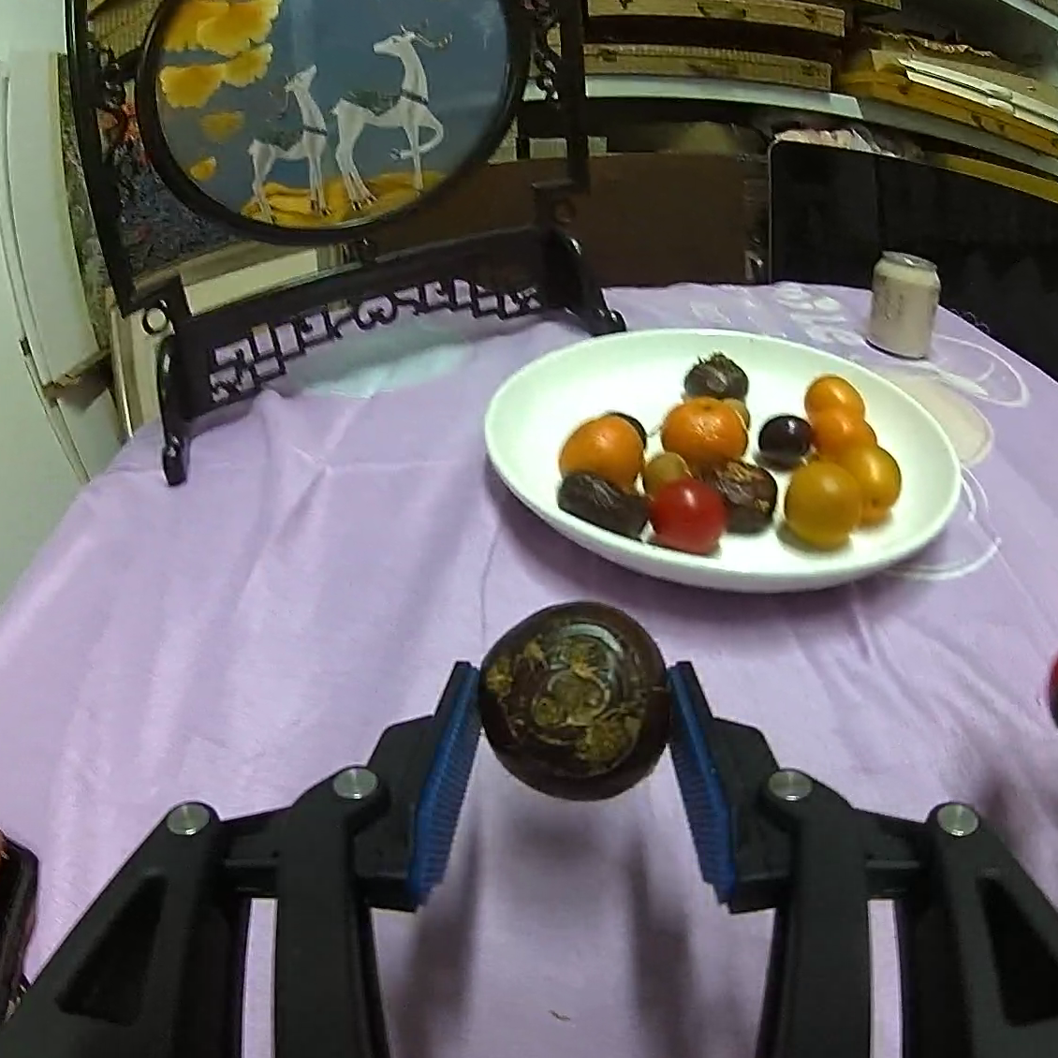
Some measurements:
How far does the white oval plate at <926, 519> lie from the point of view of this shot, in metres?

Approximately 0.228 m.

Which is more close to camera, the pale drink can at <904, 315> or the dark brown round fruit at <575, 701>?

The dark brown round fruit, I think.

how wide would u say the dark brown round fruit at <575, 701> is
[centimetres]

Somewhere near 3.7 cm.

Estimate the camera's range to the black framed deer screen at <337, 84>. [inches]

The camera is 12.0 in from the black framed deer screen at <337, 84>.

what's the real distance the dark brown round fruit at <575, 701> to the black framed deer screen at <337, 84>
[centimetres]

44.5 cm

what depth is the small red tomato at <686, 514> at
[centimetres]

About 23.2 cm.

